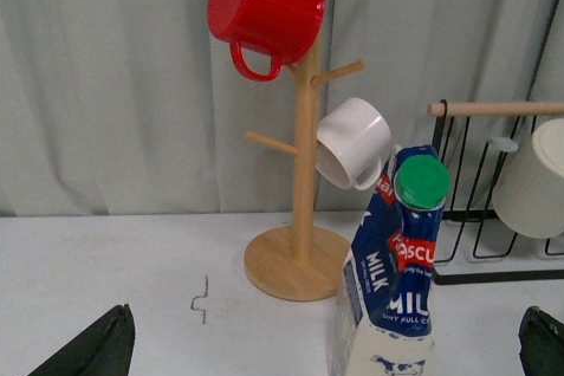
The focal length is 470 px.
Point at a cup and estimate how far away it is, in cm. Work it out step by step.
Pixel: (352, 135)
Edge pixels: (338, 186), (363, 101)
Size in pixels = sqrt((363 - 338)**2 + (186 - 101)**2) = 89 px
Actual size ~ 8.8 cm
Distance = focal length * actual size / size in pixels = 470 * 8.8 / 89 = 46.5 cm
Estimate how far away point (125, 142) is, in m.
0.530
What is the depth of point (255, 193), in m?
0.594
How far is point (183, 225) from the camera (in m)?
0.600
